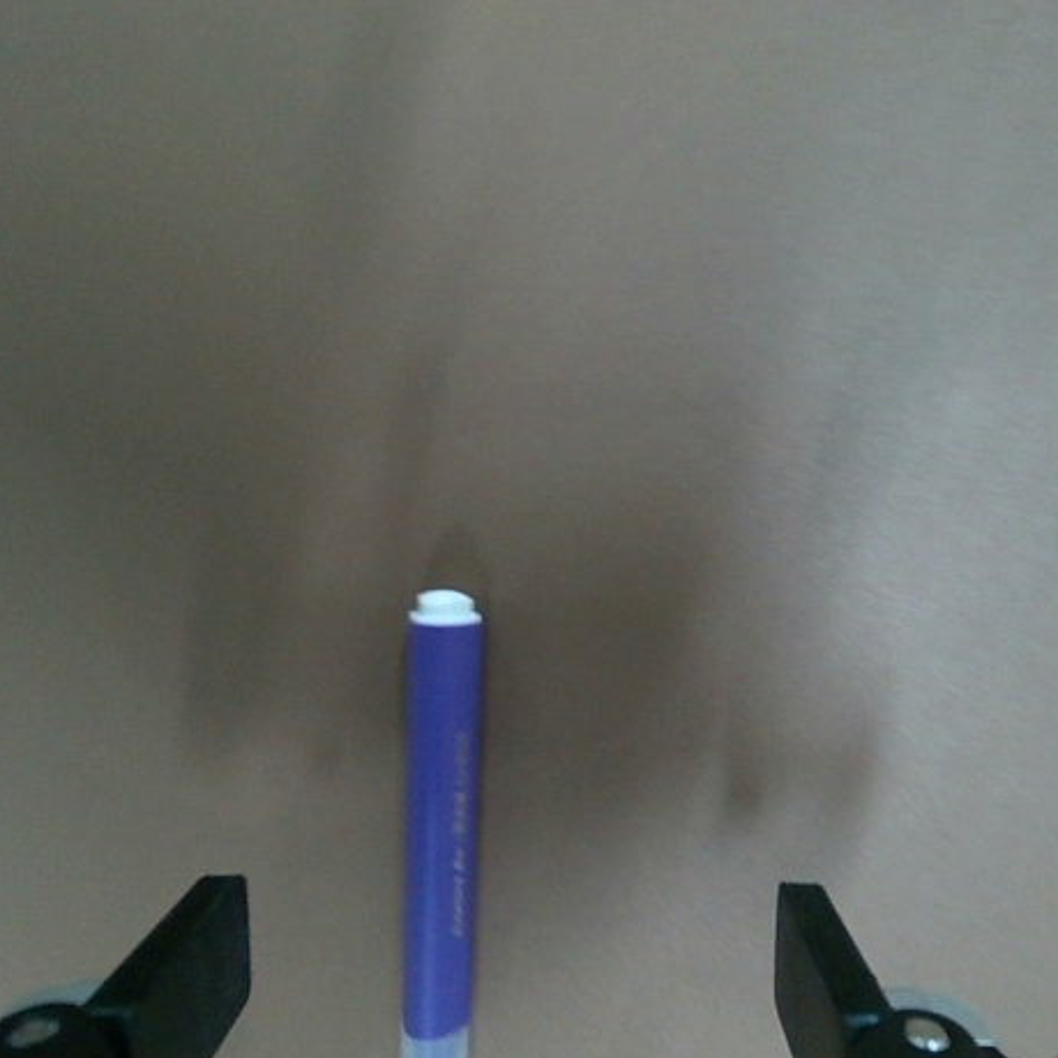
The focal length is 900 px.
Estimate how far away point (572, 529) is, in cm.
19.4
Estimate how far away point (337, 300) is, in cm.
19.8
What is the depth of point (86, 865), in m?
0.22
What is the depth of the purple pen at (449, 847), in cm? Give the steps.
True span ≈ 1.6 cm
Opposite edges: (405, 846), (477, 848)
Span in the image = √((477 - 405)² + (848 - 846)²) = 72 px
Distance from the camera = focal length × true span / span in the image = 900 × 1.6 / 72 = 20.0 cm
